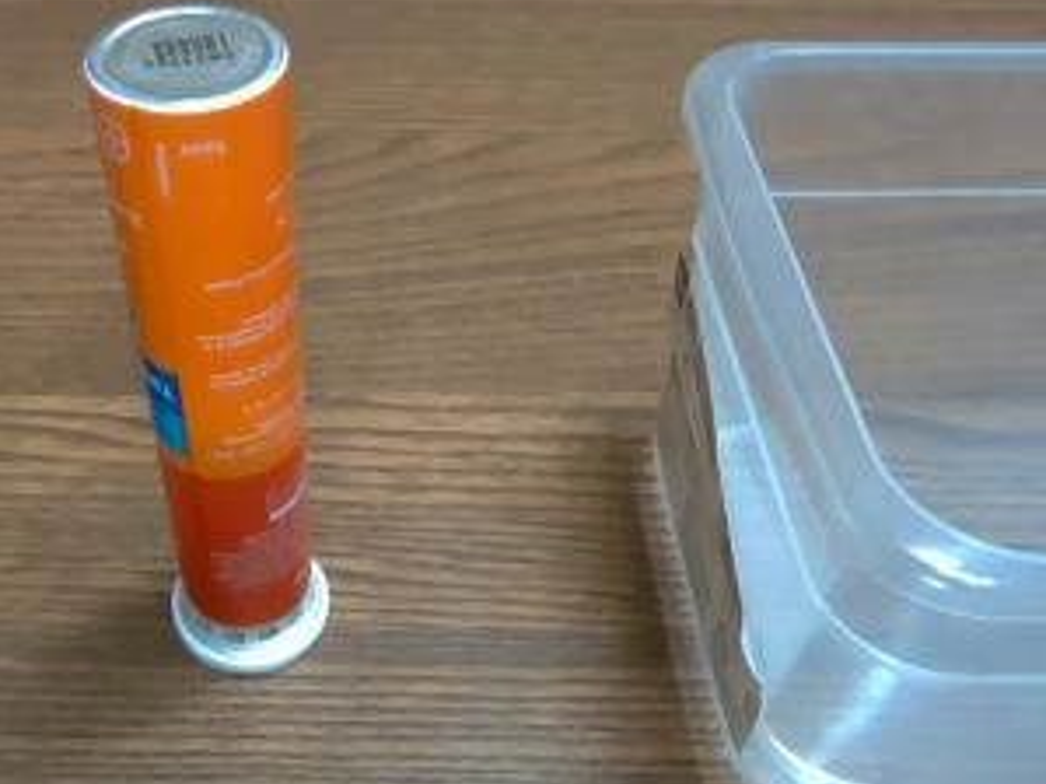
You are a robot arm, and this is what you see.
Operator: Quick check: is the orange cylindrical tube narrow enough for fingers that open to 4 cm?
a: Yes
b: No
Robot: a
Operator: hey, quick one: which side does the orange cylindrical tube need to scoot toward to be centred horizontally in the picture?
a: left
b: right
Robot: b
